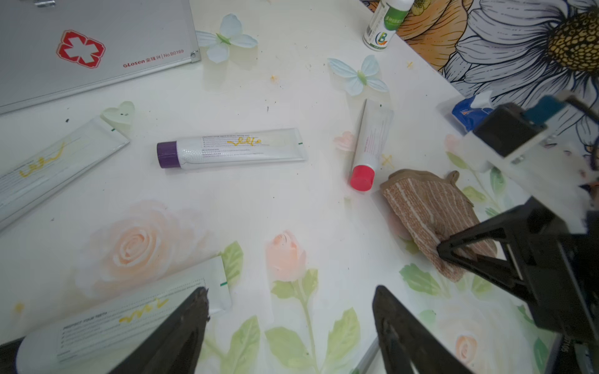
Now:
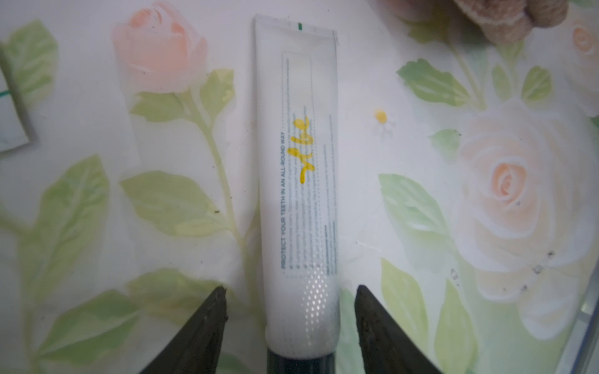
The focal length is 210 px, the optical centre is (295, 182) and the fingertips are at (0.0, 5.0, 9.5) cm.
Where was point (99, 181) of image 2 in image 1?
[256, 330]
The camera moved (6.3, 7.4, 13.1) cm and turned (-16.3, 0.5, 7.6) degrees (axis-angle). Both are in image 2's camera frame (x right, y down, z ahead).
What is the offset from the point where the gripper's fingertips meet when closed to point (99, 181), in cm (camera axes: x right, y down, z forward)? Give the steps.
Same point in image 1: (256, 330)
Lens distortion: small
Without the rotation = (256, 330) rotated by (16.3, -0.5, -7.6) degrees = (273, 257)
Parallax in x = 273 - 99 = 174 px
Pixels from centre = 273 - 295 = -22 px
Depth = (focal length * move right - pixels from centre * move ahead) / parallax = (210 * 6.3 - (-22) * 13.1) / 174 = (1323 - (-288.2)) / 174 = 1611.2 / 174 = 9.3 cm
Right of the camera = (x - centre x) * depth / focal length = (99 - 295) * 9.3 / 210 = -8.7 cm
Down from the camera = (y - centre y) * depth / focal length = (181 - 182) * 9.3 / 210 = 0.0 cm
Offset = (right, down, depth) - fingertips = (-8.7, 0.0, 9.3) - (0.0, 5.0, 9.5) = (-8.7, -5.0, -0.2) cm
Between the fingers? no
